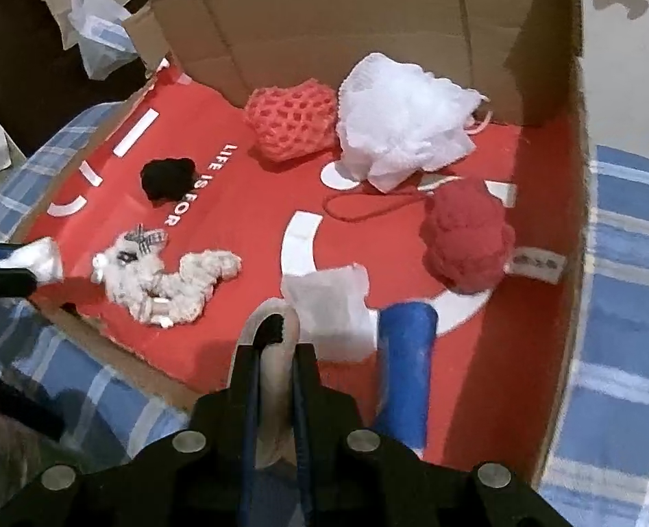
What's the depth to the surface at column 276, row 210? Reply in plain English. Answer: Approximately 0.289m.
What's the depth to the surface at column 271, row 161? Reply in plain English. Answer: Approximately 0.325m.
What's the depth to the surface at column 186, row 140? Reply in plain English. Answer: Approximately 0.363m.
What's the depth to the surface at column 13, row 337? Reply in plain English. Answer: Approximately 0.284m.
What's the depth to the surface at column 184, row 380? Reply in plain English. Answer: Approximately 0.218m.
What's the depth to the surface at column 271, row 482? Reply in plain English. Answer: Approximately 0.178m.
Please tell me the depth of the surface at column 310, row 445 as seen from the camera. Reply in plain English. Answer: Roughly 0.082m from the viewpoint.
